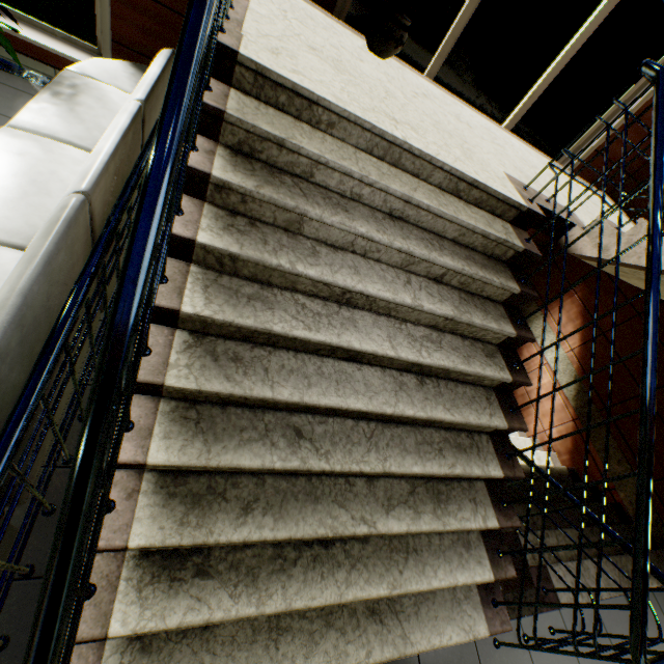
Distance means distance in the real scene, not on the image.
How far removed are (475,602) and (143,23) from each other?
5817 mm

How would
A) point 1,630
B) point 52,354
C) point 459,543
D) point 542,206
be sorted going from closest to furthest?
1. point 52,354
2. point 1,630
3. point 459,543
4. point 542,206

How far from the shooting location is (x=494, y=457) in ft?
7.87

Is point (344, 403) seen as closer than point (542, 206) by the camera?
Yes

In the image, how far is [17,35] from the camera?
3.24m

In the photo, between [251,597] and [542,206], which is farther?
[542,206]

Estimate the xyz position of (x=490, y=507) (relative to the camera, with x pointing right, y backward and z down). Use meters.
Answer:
(1.12, -2.35, 1.24)

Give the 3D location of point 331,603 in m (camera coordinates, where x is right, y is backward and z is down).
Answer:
(0.00, -1.75, 1.43)

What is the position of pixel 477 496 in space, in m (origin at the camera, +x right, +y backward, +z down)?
(1.03, -2.36, 1.17)

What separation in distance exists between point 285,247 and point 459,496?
79.0 inches

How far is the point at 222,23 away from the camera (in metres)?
1.71

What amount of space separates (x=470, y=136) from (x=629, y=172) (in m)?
3.89

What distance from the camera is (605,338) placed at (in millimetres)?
5031

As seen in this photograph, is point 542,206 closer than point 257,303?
No

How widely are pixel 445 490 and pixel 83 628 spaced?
2.00m

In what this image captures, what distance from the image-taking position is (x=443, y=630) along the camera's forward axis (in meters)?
2.09

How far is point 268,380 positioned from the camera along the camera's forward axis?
1.72m

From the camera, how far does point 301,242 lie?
1915mm

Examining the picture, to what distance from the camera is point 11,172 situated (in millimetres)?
1995

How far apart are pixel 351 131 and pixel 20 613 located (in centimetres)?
299

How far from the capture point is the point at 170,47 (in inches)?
137

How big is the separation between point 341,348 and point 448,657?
7.18ft

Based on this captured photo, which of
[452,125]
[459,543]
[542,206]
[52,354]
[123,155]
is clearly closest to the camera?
[52,354]
